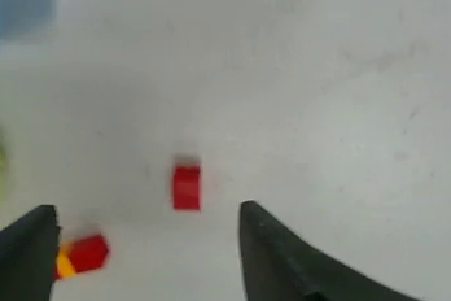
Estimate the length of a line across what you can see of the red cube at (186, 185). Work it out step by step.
True size ≈ 2.6 cm
Endpoints: (186, 165), (186, 210)
Apparent size = 210 - 165 = 45 px
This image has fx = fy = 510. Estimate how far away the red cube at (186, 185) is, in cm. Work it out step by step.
Depth = focal length × true size / apparent size = 510 × 2.6 / 45 = 29.5 cm
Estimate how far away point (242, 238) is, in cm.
13.7
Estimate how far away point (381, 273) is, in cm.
30.5
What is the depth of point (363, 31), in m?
0.25
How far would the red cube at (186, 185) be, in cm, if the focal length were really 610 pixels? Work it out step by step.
Depth = focal length × true size / apparent size = 610 × 2.6 / 45 = 35.2 cm
